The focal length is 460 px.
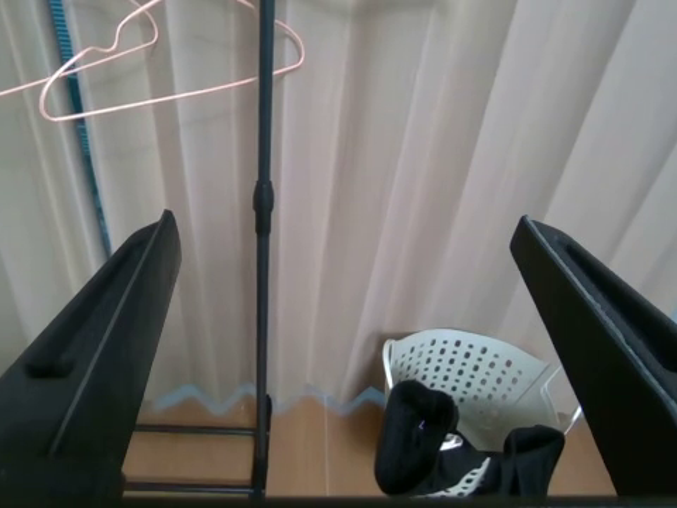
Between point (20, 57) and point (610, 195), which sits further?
point (610, 195)

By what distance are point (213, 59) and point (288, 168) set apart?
0.24 m

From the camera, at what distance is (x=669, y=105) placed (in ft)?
2.85

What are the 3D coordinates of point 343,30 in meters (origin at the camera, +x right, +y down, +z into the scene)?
(0.008, -0.386, 0.788)

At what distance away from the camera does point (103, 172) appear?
0.88 metres

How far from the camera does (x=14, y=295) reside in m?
1.03

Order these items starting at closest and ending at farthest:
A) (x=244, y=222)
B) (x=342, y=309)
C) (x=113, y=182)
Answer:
1. (x=113, y=182)
2. (x=244, y=222)
3. (x=342, y=309)

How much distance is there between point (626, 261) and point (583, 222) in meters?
0.18

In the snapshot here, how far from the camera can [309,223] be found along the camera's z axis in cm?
103.3

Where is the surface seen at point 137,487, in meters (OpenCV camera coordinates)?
(-0.517, 0.601, 1.141)

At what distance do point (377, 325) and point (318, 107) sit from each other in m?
0.62

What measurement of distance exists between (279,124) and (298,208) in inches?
7.55

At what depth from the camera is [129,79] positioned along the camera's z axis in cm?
79.4

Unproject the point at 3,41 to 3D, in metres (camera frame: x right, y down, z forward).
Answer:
(-0.575, -0.365, 0.744)

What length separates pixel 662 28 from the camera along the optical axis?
2.546ft

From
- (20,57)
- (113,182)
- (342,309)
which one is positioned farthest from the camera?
(342,309)

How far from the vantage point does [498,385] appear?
4.291 feet

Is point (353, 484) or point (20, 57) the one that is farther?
point (353, 484)

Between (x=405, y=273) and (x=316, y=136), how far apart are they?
1.418 ft

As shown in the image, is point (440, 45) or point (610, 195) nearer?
point (440, 45)

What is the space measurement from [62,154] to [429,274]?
0.84 meters

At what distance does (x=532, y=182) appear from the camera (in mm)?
974

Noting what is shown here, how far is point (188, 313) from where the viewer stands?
1160 millimetres
